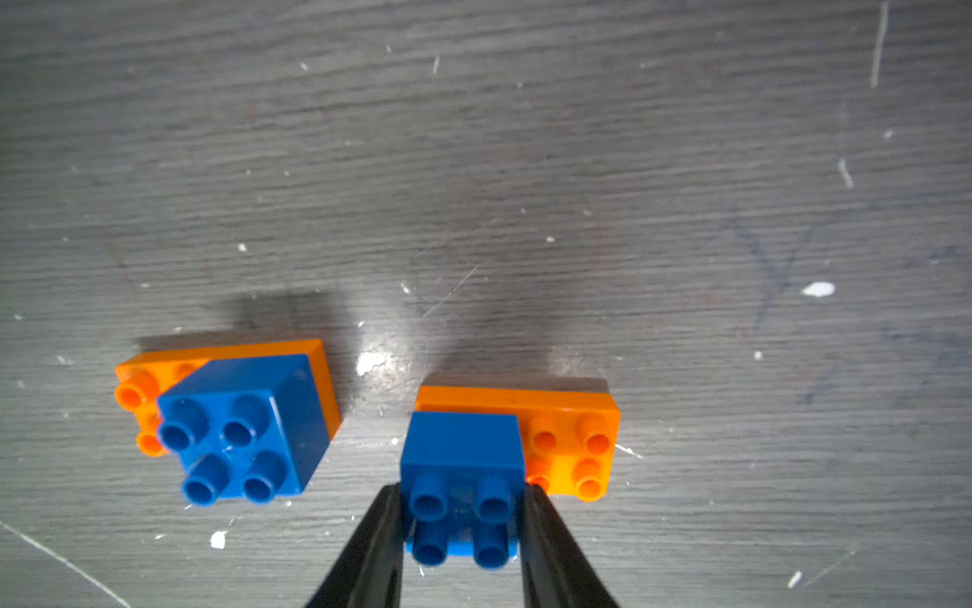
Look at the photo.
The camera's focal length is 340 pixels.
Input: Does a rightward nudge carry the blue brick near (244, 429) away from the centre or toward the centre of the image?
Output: toward the centre
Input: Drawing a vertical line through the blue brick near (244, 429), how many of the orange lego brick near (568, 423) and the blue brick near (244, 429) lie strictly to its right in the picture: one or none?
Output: one
